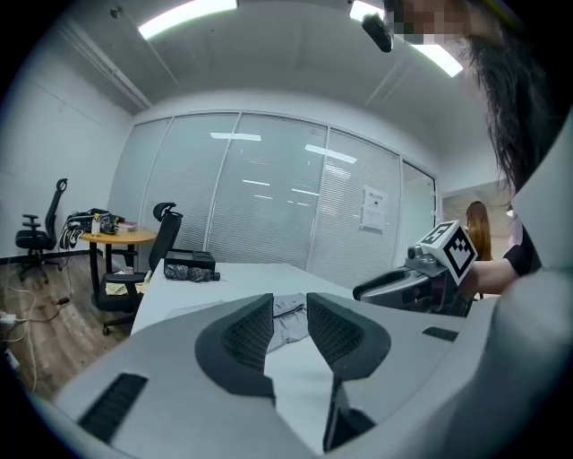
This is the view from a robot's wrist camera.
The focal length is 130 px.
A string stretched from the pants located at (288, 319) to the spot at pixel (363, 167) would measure 1.72 meters.
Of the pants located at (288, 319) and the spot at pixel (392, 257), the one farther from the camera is the spot at pixel (392, 257).
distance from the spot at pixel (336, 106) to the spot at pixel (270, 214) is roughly 1.75 meters
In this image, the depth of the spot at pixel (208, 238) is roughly 1.30 meters.
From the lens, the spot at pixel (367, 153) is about 1.43 meters away.
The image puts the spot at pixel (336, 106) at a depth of 1.42 meters.
